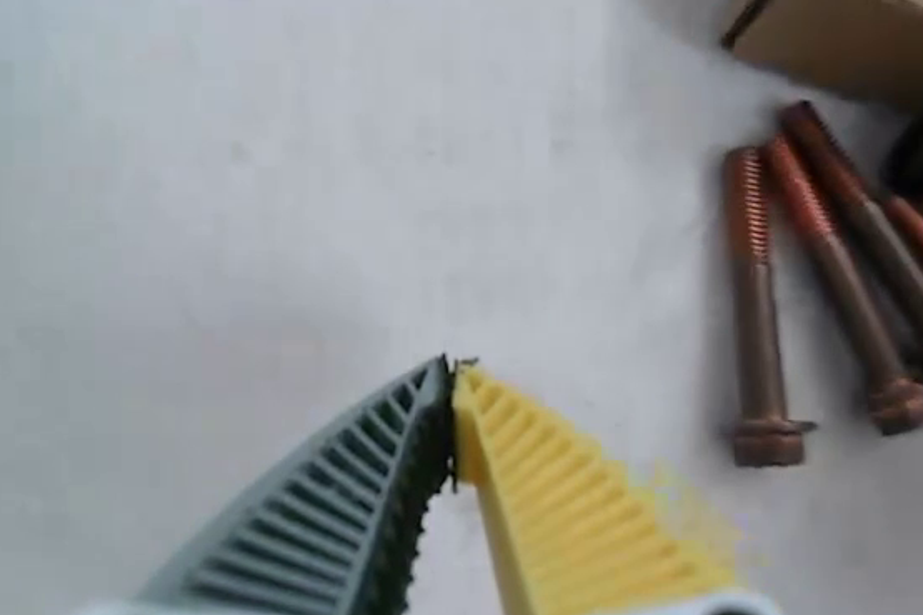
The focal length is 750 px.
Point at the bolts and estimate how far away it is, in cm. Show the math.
Location: (762, 305)
Edge pixels: (765, 188), (773, 465)
Span in the image = sqrt((773 - 765)^2 + (465 - 188)^2) = 277 px
Real span ≈ 6.7 cm
Distance = focal length * real span / span in the image = 750 * 6.7 / 277 = 18.1 cm
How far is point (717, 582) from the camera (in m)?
0.09
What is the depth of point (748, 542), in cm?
17.3
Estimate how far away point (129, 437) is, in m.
0.17
